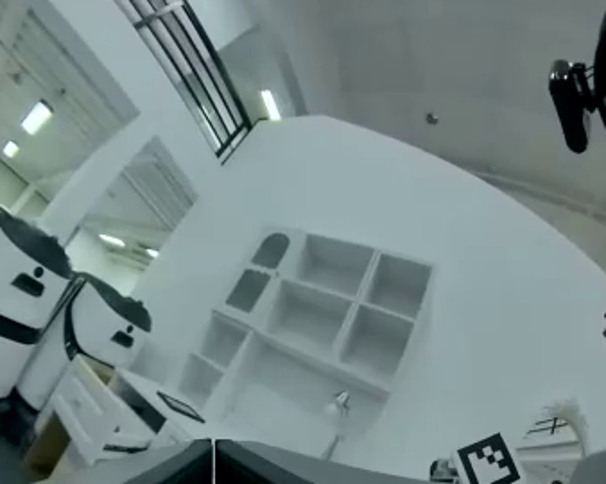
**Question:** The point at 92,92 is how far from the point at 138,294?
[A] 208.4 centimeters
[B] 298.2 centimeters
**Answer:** A

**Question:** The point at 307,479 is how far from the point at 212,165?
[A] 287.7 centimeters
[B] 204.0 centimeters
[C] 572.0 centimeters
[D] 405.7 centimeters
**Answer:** A

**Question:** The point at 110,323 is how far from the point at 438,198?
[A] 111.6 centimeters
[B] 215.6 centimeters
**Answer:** B

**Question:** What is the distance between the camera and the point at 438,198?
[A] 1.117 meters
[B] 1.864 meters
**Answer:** B

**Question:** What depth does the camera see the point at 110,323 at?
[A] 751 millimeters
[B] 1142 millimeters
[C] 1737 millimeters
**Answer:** B

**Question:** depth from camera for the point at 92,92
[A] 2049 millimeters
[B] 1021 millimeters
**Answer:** A

